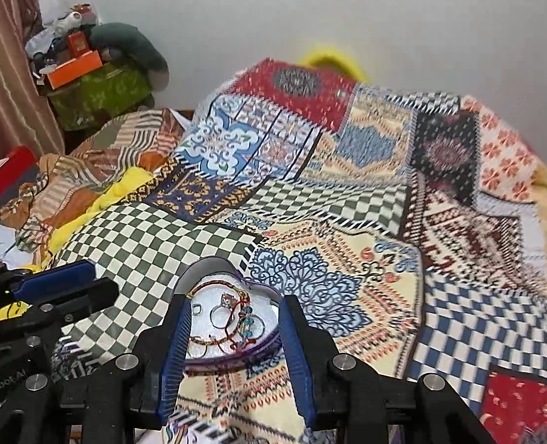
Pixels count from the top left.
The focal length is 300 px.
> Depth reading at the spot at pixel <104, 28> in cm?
about 111.0 centimetres
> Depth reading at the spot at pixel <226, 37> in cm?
about 125.7 centimetres
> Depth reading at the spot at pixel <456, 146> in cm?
about 50.5 centimetres
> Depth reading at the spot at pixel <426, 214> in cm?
about 35.5 centimetres
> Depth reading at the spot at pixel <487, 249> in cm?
about 34.0 centimetres
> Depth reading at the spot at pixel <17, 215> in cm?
about 65.2 centimetres
